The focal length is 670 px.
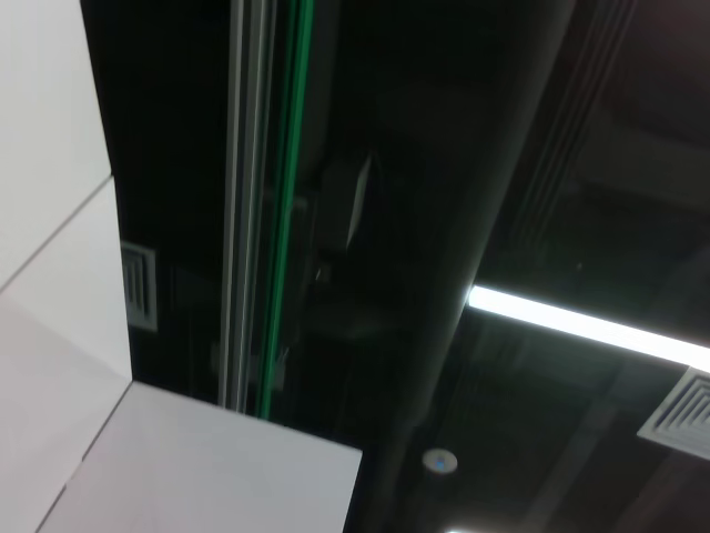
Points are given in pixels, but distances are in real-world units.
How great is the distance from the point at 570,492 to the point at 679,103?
6.250 feet

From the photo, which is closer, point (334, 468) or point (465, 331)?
point (334, 468)

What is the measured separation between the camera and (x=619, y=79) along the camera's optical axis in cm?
209.9

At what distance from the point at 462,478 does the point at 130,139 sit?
2181 mm

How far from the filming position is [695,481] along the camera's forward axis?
3.066 m

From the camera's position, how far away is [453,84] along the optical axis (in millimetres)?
2090

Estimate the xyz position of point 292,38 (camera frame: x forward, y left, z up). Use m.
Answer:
(1.871, 0.153, 0.638)

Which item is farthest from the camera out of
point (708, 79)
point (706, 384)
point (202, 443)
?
point (706, 384)

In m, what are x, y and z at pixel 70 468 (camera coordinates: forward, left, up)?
(0.789, 0.321, -0.229)

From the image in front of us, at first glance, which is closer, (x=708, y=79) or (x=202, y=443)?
(x=202, y=443)

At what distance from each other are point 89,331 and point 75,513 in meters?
0.205

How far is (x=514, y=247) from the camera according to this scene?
2544mm

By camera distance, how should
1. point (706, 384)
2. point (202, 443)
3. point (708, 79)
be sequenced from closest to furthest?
point (202, 443), point (708, 79), point (706, 384)

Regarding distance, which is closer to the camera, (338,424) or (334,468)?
(334,468)

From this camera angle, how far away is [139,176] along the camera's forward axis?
7.334ft

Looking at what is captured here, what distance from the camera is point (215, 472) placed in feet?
2.784

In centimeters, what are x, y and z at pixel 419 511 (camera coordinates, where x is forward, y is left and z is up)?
(343.8, -36.4, -122.2)

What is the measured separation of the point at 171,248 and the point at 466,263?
1045 millimetres

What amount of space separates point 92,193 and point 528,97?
163.2 centimetres

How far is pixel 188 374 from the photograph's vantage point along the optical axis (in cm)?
270.7

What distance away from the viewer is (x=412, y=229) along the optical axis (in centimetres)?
240.3

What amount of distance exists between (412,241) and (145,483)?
1710mm

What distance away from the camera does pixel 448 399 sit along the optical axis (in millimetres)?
3022
